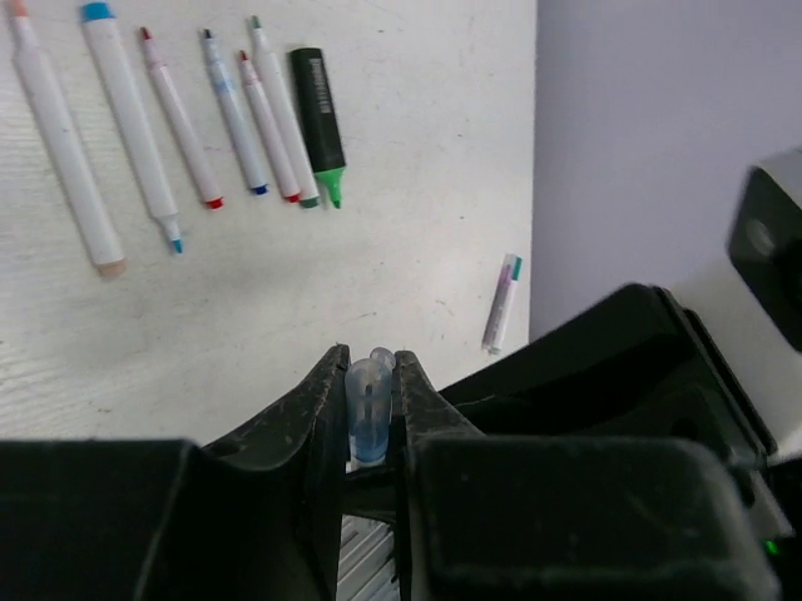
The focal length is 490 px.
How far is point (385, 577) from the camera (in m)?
0.466
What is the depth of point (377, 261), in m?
0.394
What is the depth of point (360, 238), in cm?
37.4
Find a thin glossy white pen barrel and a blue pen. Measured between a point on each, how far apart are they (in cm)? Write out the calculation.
Thin glossy white pen barrel: pixel (277, 153), depth ≈ 29.4 cm
Blue pen: pixel (241, 128), depth ≈ 27.1 cm
Gap in the image plane ≈ 1.7 cm
Depth gap = 29.4 - 27.1 = 2.3 cm
Straight-line distance = √(gap in the image plane² + depth gap²) = √(1.7² + 2.3²) = 2.9 cm
